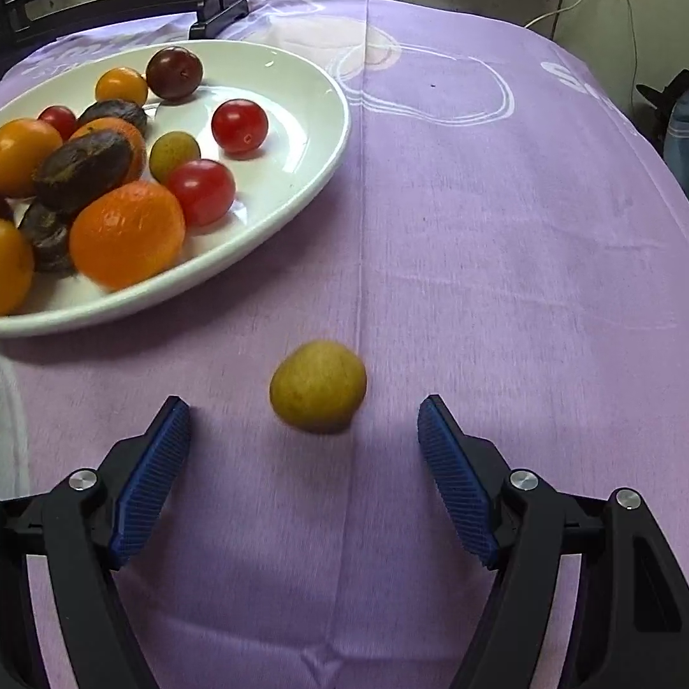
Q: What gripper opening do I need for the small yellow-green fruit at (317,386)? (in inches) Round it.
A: About 1 in, judging by the image.
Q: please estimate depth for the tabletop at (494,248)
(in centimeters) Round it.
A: 16 cm from the camera.
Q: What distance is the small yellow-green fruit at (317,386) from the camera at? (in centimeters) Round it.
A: Estimated at 11 cm.
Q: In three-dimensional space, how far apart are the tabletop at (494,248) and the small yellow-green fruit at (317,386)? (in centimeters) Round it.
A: The distance is about 11 cm.
